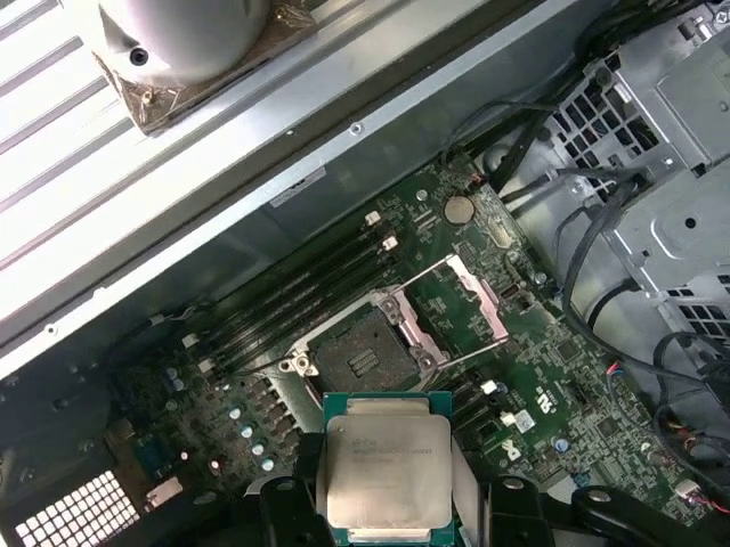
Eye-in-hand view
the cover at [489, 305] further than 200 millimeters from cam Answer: yes
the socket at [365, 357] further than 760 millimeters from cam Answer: no
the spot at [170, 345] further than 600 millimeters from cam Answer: no
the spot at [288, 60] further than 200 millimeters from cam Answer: yes
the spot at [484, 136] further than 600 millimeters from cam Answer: no
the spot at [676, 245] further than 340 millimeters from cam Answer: no
